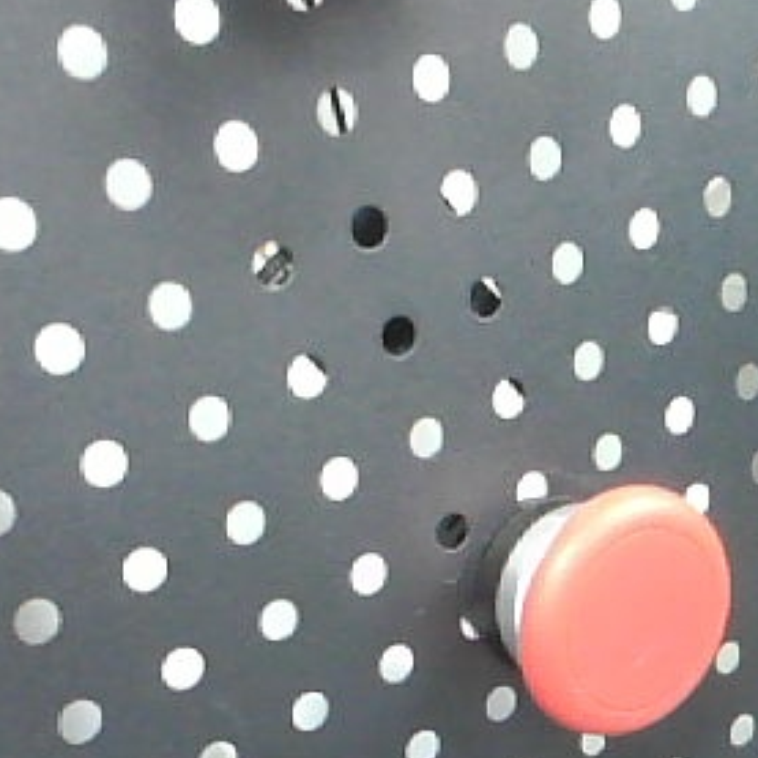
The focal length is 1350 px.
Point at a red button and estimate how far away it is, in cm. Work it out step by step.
Position in the image: (622, 619)
Edge pixels: (568, 727), (682, 499)
Apparent size = √((682 - 568)² + (727 - 499)²) = 255 px
Physical size ≈ 3.9 cm
Depth = focal length × physical size / apparent size = 1350 × 3.9 / 255 = 20.6 cm
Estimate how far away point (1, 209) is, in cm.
17.5
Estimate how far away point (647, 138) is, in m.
0.222
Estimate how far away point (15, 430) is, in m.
0.182
